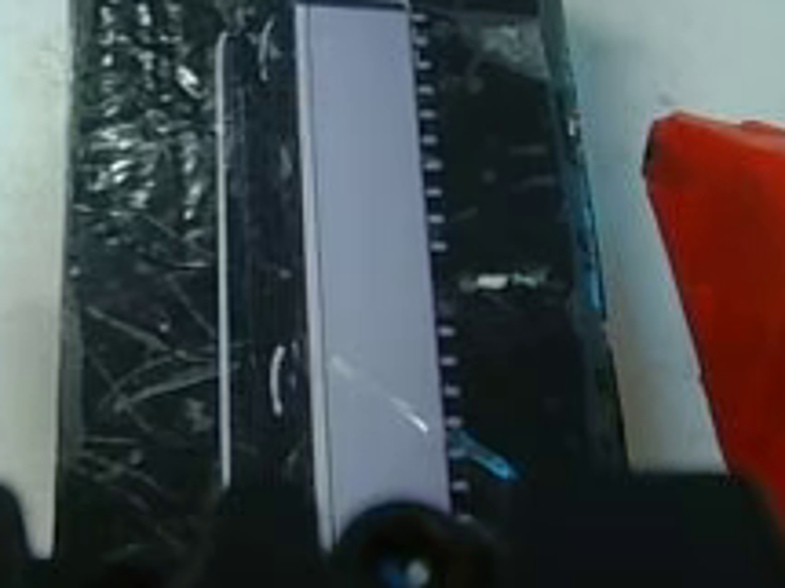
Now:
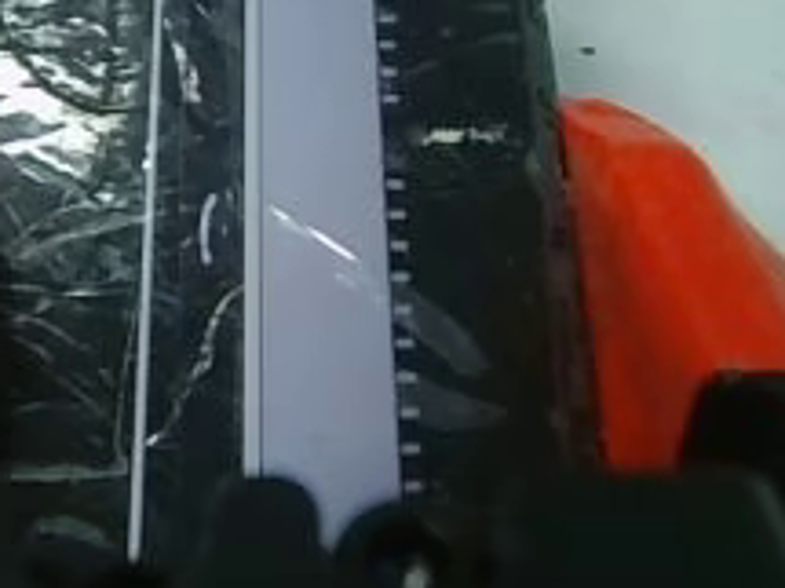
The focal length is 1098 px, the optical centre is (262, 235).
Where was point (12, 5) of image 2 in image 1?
moved
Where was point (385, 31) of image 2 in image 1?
moved
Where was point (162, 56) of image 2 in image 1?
moved
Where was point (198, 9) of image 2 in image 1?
moved
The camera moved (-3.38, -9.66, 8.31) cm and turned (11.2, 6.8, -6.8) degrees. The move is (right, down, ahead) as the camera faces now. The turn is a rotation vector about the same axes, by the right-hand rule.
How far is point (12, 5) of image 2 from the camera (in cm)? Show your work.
In image 1: it moved, so can't triangulate
Depth by eye ≈ 11.5 cm
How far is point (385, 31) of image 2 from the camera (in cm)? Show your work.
In image 1: it moved, so can't triangulate
Depth by eye ≈ 11.1 cm
